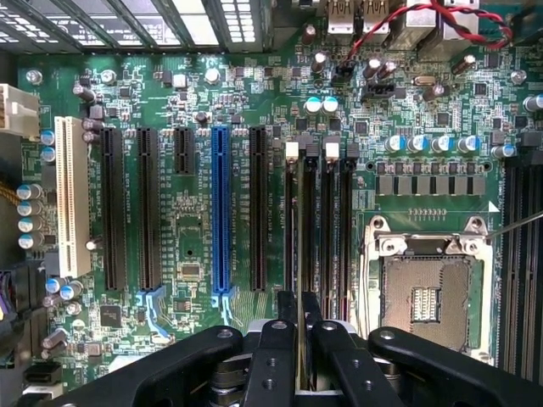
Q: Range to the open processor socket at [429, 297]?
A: Around 19.1 cm.
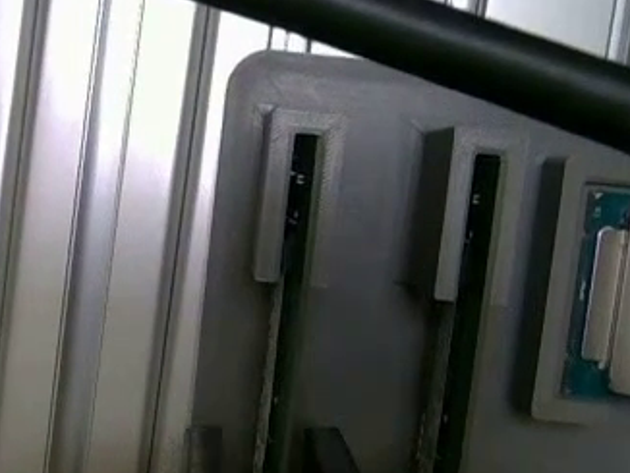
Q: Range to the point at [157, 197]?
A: Around 17.7 cm.
